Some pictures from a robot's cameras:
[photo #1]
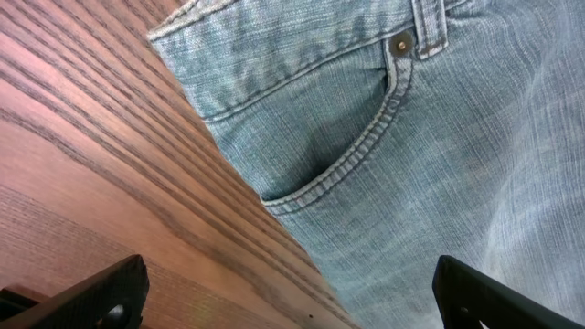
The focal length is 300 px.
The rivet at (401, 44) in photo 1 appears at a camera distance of 14 cm.
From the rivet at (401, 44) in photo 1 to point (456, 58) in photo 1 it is 3 cm.
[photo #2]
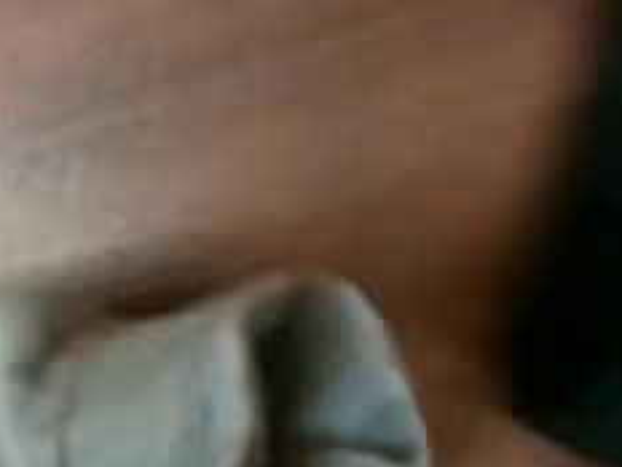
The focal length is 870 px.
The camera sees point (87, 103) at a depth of 21 cm.
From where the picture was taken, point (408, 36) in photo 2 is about 19 cm away.
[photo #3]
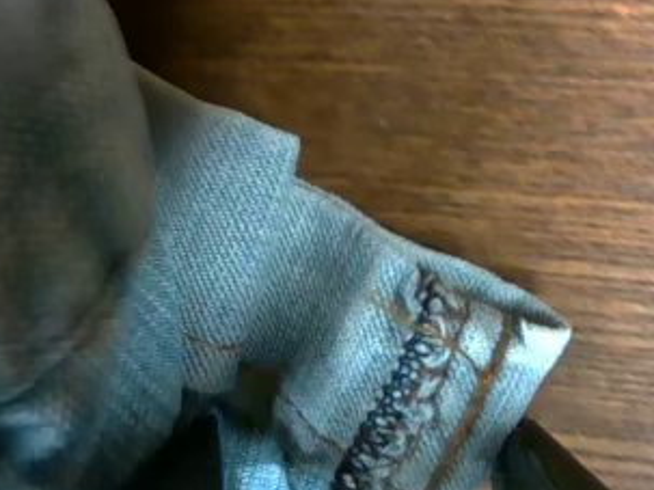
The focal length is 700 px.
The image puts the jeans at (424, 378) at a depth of 9 cm.
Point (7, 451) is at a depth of 9 cm.
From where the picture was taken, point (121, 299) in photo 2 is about 21 cm away.
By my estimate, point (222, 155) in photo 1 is 16 cm from the camera.
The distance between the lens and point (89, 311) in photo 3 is 9 cm.
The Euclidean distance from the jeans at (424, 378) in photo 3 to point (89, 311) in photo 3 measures 4 cm.
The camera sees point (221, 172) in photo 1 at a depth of 17 cm.
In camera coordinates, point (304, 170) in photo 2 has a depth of 20 cm.
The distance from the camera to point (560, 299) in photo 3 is 9 cm.
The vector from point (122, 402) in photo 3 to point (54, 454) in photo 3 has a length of 1 cm.
